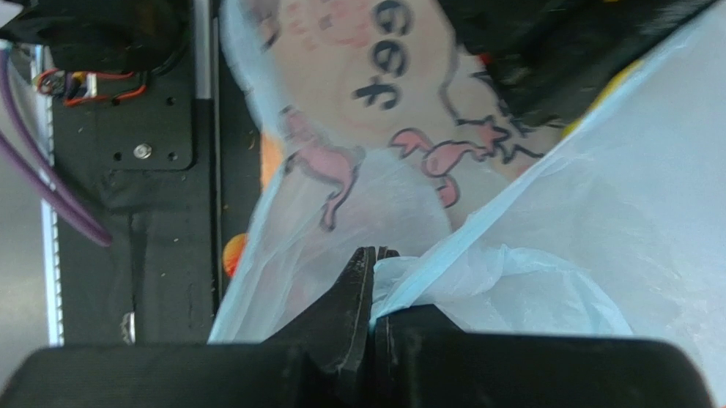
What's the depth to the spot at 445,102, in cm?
32.7 cm
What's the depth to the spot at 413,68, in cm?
32.8 cm
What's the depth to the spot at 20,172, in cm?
35.3 cm
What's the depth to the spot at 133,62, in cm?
30.6 cm
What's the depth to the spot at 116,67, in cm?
28.6 cm
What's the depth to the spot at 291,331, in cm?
8.5 cm
